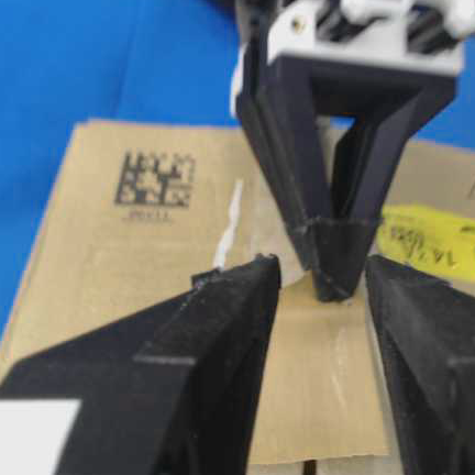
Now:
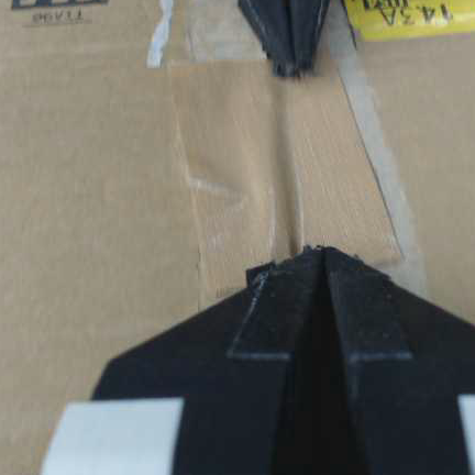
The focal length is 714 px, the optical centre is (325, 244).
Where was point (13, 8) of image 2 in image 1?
[115, 202]
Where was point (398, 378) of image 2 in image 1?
on the gripper
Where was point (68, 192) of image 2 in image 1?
hidden
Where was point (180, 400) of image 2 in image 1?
on the gripper
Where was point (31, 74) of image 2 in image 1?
[123, 261]
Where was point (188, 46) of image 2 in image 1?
[248, 258]
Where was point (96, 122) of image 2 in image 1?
hidden
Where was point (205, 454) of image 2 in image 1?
on the gripper
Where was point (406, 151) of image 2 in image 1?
hidden
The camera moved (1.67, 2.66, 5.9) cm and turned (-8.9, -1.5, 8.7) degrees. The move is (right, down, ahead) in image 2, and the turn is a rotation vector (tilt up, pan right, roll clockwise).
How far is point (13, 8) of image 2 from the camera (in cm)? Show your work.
Same point in image 1: (115, 202)
Lens distortion: small
With the camera's turn undone = (115, 202) rotated by (8.9, 1.5, -8.7) degrees = (119, 122)
Shift in y = 122 - 8 = 114 px
Pixels from centre = 122 - 244 = -122 px
Depth = (focal length * move down - pixels from centre * move ahead) / shift = (714 * 2.66 - (-122) * 5.9) / 114 = (1899.24 - (-719.8)) / 114 = 2619.04 / 114 = 23.0 cm
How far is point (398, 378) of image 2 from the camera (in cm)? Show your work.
Same point in image 1: it moves with the camera, so can't triangulate
Estimated depth ≈ 9.3 cm
